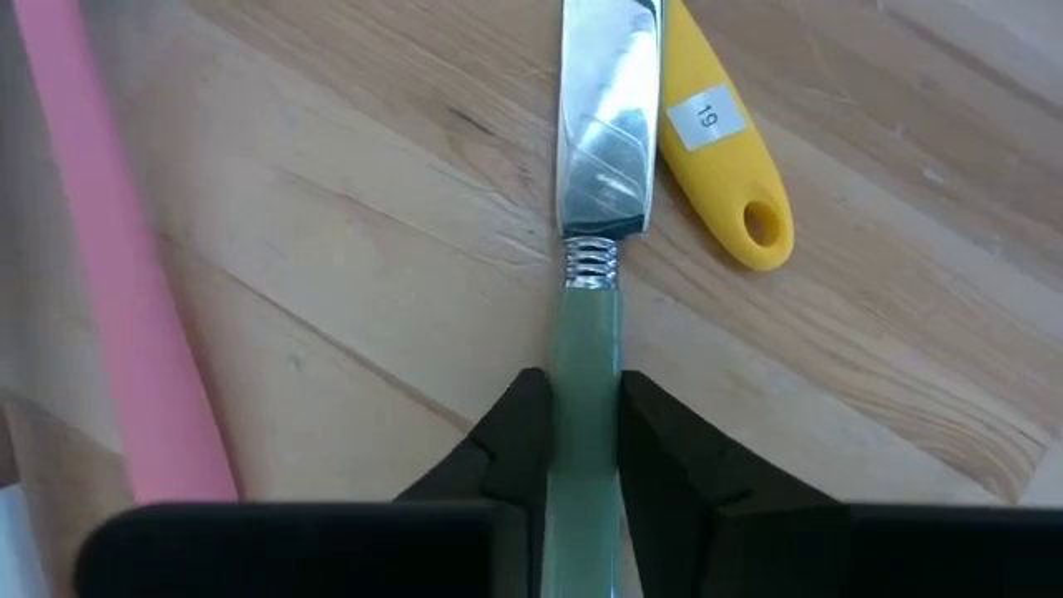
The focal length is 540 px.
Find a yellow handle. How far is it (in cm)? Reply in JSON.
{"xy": [724, 171], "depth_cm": 10.3}
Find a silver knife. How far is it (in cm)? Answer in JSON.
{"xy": [610, 39], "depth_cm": 10.3}
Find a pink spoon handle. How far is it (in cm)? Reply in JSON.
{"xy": [171, 441], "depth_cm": 10.4}
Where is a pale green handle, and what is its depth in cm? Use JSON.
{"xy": [582, 557], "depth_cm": 10.3}
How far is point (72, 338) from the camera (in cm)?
11.0
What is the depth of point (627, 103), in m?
0.102
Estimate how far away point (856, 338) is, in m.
0.113
